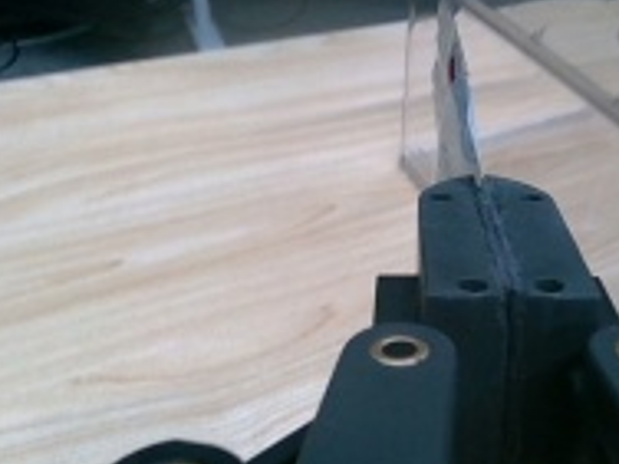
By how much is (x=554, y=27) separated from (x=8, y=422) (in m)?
0.286

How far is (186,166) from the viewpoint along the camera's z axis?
368 millimetres

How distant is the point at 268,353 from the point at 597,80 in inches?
9.35

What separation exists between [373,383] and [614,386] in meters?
0.023

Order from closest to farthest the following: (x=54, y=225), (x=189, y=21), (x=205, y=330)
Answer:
(x=205, y=330), (x=54, y=225), (x=189, y=21)

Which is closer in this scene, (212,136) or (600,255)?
(600,255)

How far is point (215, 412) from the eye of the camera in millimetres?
261

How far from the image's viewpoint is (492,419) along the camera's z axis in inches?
3.19

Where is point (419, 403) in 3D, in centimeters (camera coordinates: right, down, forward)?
(1.0, 1.5, 6.4)

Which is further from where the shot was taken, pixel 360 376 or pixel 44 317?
pixel 44 317

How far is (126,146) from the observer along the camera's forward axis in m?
0.382

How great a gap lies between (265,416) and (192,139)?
0.580 ft

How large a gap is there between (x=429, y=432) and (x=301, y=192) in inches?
11.58

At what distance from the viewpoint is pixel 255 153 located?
377 millimetres

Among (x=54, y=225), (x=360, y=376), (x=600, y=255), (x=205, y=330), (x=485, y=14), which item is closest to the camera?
(x=360, y=376)

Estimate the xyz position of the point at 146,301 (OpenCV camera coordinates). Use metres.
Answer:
(-0.064, 0.027, 0.301)

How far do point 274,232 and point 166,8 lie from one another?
1.633m

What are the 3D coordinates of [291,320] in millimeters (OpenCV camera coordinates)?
(-6, 35, 291)

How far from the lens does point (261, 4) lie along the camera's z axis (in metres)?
1.971

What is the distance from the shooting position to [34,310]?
29.9 centimetres

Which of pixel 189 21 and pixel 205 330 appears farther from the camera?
pixel 189 21

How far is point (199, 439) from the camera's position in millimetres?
253

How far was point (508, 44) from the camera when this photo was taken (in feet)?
0.806
